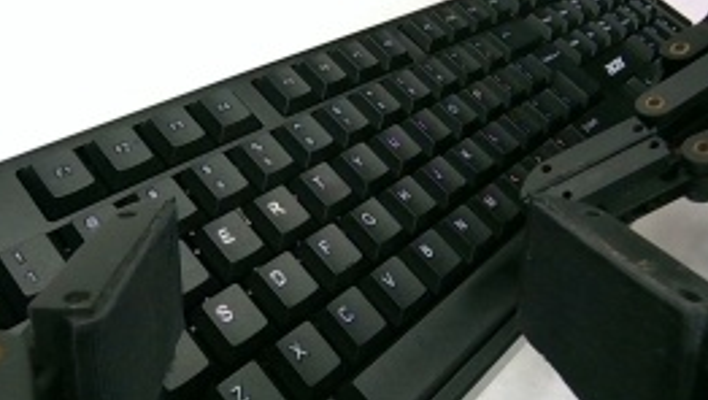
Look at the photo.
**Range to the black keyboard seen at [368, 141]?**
Around 209 mm.

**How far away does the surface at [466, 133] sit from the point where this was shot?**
Around 235 mm.

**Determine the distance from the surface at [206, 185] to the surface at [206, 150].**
Around 18 mm.

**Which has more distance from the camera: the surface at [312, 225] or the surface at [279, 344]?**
The surface at [312, 225].

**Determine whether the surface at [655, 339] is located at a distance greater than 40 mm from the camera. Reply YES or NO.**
YES.

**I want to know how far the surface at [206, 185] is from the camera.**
Around 169 mm.

